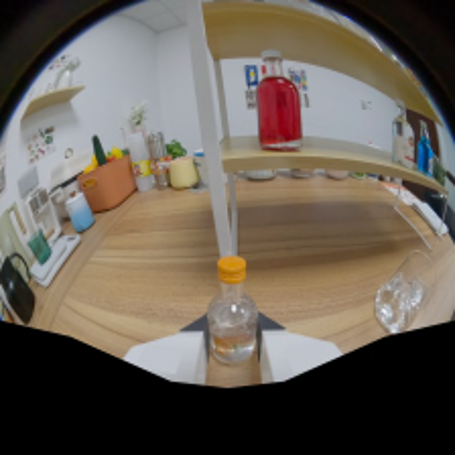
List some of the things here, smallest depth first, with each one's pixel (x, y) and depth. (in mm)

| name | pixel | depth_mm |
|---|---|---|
| red liquid glass bottle | [277, 96] | 103 |
| wooden shelf | [238, 155] | 124 |
| orange basket | [104, 187] | 445 |
| yellow pot | [181, 171] | 511 |

